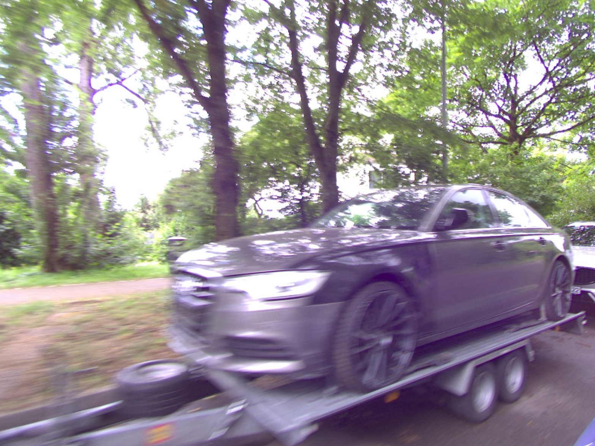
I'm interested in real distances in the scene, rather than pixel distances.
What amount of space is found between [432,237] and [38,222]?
10394 millimetres

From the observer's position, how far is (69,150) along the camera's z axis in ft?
36.3

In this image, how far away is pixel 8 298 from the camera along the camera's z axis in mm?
7031

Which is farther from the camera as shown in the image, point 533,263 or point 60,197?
point 60,197

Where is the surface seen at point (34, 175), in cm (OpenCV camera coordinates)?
(-709, -125, 1057)

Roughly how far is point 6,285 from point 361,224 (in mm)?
8726

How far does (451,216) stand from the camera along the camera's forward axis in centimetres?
285

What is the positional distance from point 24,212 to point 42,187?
0.98m

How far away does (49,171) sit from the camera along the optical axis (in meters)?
10.5

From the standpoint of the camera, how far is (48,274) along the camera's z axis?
995 cm

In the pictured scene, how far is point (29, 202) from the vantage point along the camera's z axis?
10.9 m

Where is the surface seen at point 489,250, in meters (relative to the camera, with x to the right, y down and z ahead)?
(1.58, 0.21, 2.99)

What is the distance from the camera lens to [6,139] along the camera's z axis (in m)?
10.6

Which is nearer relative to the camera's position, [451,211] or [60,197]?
[451,211]

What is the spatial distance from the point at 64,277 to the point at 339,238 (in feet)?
31.3

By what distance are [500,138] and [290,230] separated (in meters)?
14.5

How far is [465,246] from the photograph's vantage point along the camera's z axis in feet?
9.25

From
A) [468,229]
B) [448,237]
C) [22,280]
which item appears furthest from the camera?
[22,280]

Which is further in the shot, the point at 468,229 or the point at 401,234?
the point at 468,229

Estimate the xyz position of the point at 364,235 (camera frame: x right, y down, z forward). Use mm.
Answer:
(458, 80, 2510)

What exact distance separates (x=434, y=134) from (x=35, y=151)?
1038cm

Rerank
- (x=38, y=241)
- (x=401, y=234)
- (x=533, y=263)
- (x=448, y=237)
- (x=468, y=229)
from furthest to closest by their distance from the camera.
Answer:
(x=38, y=241) > (x=533, y=263) > (x=468, y=229) > (x=448, y=237) > (x=401, y=234)

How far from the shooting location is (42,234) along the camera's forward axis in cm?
1045
